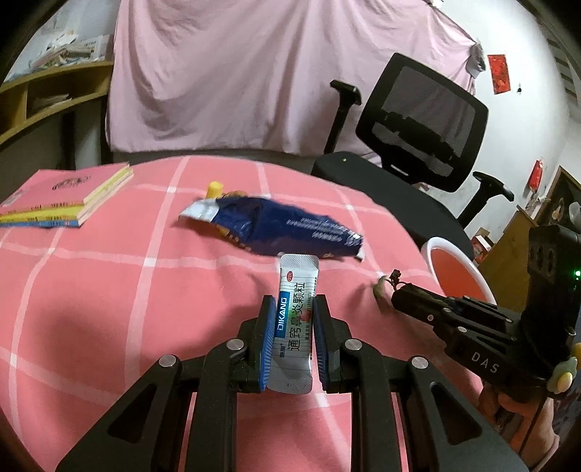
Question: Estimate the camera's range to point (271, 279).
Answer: Maybe 0.164 meters.

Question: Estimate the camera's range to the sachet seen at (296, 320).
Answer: Maybe 0.113 meters.

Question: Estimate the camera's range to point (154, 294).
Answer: Maybe 0.124 meters.

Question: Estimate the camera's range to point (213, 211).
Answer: Maybe 0.171 meters.

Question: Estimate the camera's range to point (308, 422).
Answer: Maybe 0.092 meters.

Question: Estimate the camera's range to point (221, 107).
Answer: Maybe 0.767 meters.

